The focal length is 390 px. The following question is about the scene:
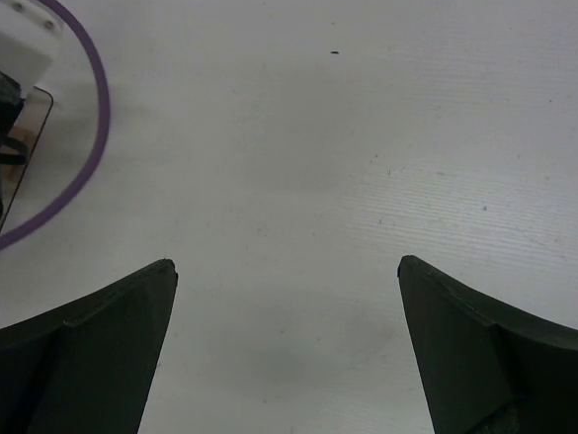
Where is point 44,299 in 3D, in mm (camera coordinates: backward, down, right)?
(-409, 85, -253)

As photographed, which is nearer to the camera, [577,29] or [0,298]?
[577,29]

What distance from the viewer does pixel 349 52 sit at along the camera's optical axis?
36.5 cm

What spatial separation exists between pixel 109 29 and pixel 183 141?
0.541 ft

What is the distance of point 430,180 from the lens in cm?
33.4

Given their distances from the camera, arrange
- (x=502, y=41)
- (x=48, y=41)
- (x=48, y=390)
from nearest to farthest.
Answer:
(x=48, y=390) < (x=48, y=41) < (x=502, y=41)

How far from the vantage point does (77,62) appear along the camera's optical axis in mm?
435

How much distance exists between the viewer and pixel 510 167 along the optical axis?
320 millimetres

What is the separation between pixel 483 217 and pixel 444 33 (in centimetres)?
17.0

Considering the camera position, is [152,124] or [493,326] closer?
[493,326]

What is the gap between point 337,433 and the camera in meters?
0.328

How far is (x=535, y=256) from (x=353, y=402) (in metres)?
0.192

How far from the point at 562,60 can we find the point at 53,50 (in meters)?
0.405

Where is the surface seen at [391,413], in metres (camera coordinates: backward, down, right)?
(-0.320, 0.163, 0.085)

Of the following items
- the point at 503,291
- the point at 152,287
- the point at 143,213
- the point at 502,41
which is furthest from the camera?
the point at 143,213

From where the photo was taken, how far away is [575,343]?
0.064 meters

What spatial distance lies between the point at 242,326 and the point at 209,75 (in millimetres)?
249

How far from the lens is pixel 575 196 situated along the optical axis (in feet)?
1.004

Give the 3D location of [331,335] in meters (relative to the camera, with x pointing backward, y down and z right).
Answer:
(-0.339, 0.103, 0.037)

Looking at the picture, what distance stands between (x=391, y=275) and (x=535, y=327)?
26.0 cm

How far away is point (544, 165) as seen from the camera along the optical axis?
1.030 ft

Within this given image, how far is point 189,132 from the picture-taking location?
1.290ft

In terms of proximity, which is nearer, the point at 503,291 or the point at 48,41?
the point at 48,41
